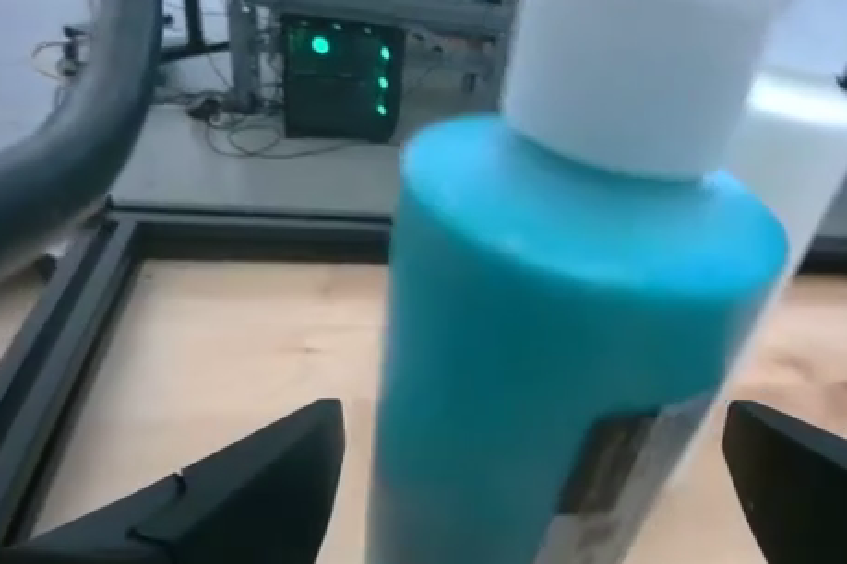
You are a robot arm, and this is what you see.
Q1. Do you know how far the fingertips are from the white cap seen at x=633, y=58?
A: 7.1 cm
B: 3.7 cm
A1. A

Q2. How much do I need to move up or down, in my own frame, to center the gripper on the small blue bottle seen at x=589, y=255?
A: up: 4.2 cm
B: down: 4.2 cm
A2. A

